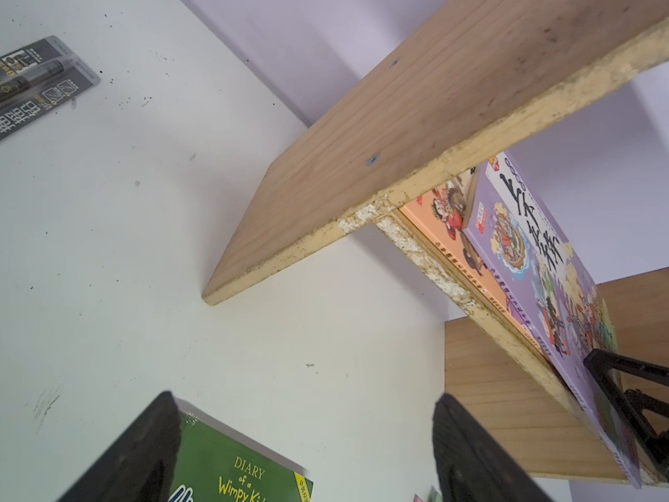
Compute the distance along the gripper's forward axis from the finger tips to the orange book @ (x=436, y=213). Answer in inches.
4.9 in.

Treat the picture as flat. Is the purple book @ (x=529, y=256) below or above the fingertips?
Above.

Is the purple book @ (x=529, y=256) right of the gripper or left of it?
Right.

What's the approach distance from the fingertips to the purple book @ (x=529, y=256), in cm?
17.5 cm.

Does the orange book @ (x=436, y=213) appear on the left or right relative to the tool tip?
Right.

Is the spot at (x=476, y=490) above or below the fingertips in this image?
Below.

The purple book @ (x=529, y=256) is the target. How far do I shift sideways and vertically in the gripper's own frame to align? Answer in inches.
7.2 in right, 2.9 in down.

